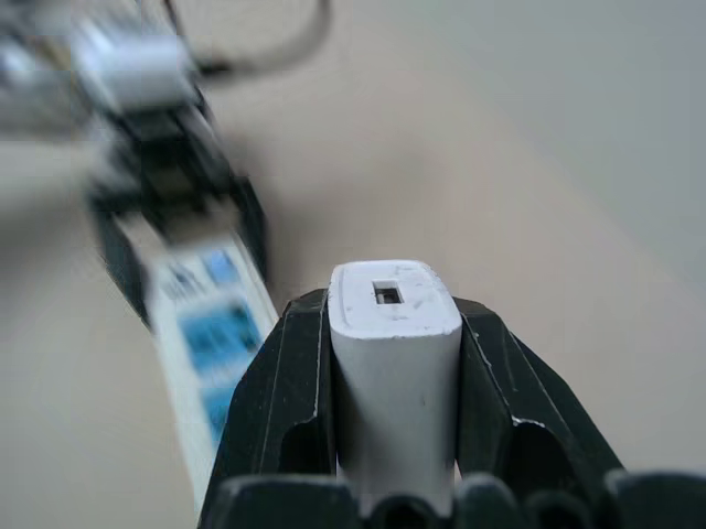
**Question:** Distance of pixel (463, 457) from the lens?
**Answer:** ~72 millimeters

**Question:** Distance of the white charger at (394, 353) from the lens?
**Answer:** ~69 millimeters

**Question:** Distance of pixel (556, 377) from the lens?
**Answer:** ~66 millimeters

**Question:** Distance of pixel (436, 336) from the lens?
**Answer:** ~69 millimeters

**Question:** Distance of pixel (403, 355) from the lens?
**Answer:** ~69 millimeters

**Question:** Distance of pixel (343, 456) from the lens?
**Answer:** ~77 millimeters

